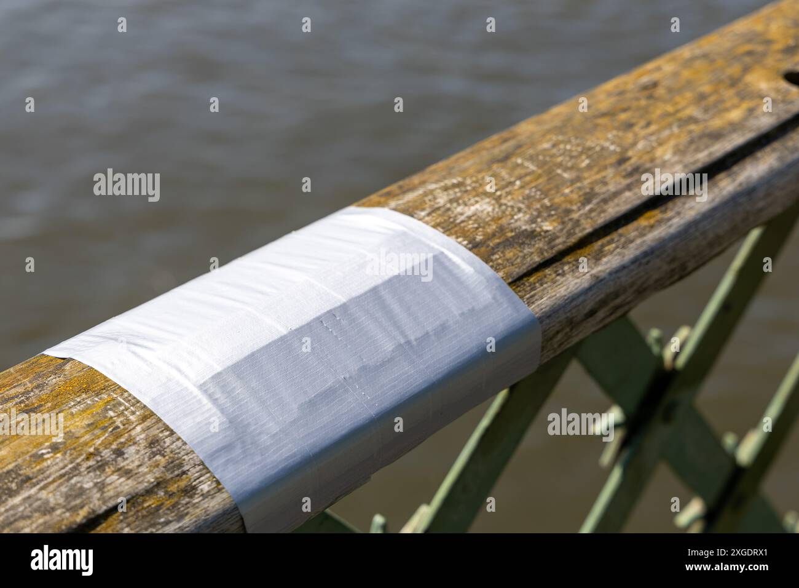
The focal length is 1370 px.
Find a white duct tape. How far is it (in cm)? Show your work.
Pixel: (320, 355)
Opposite edges: (45, 351), (528, 311)
Apparent size = √((528 − 45)² + (351 − 311)²) = 485 px
Real size ≈ 20.7 cm
Distance from the camera = focal length × real size ÷ apparent size = 1370 × 20.7 ÷ 485 = 58.5 cm
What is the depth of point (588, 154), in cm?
71.2
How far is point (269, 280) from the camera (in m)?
0.605
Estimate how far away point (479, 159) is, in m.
0.714
